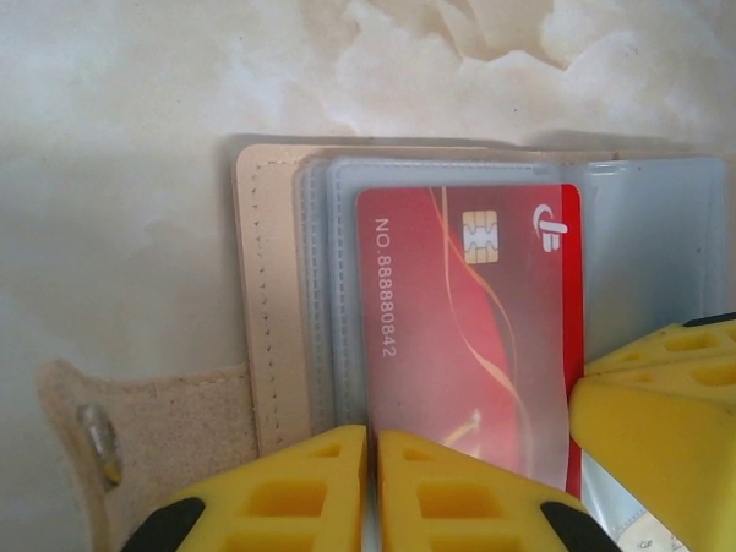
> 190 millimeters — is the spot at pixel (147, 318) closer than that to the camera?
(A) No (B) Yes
(B)
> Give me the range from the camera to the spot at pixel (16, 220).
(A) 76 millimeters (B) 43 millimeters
(A)
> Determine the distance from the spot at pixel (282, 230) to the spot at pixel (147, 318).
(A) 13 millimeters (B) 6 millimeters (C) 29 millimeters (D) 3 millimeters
(C)
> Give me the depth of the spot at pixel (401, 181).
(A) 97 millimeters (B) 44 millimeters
(A)
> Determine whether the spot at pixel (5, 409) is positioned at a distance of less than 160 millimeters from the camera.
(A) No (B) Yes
(B)
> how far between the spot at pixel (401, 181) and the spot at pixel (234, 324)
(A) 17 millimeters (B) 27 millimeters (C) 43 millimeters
(C)
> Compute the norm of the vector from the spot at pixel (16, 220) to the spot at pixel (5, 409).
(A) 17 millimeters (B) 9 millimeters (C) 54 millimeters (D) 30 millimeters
(D)
